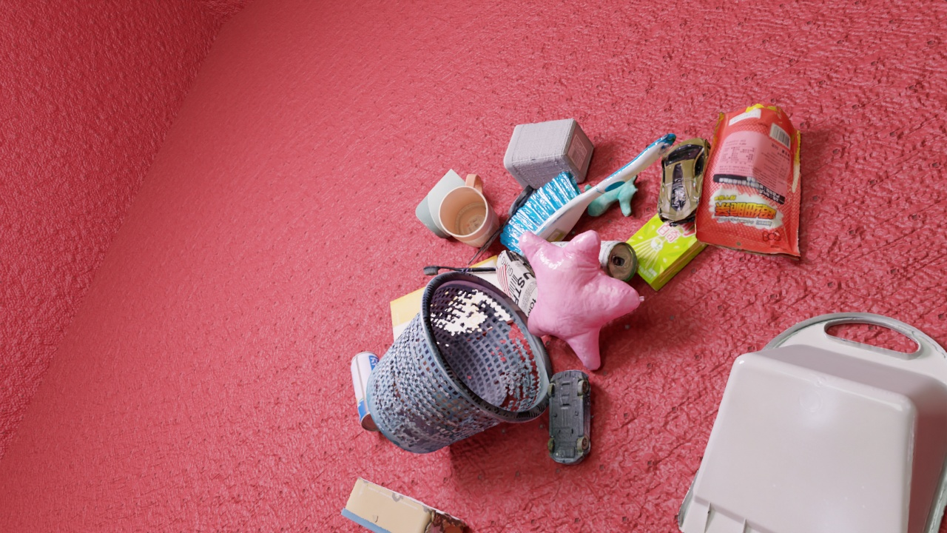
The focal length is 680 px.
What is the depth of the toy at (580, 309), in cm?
88.6
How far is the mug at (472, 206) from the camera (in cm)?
113.6
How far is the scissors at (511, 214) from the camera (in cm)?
112.0
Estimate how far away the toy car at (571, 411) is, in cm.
87.1
